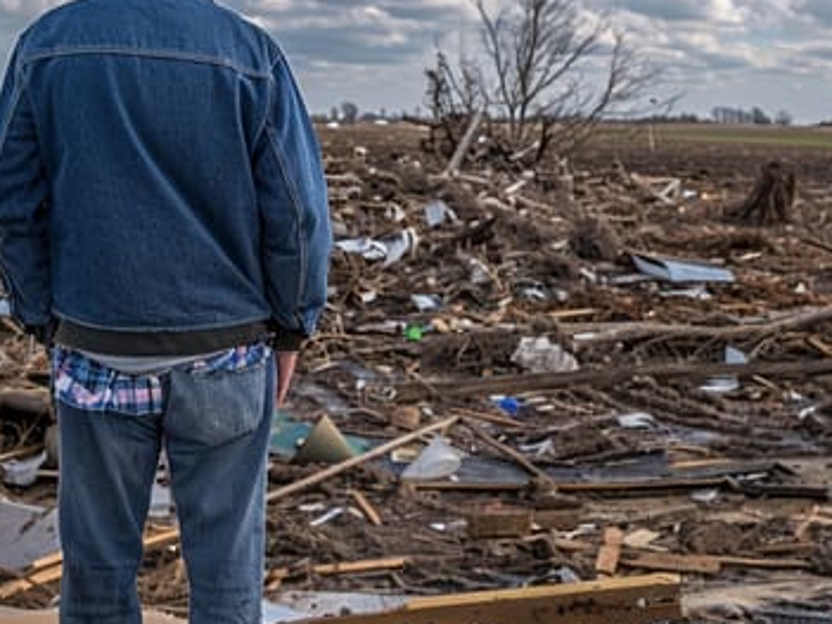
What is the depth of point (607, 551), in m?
5.830
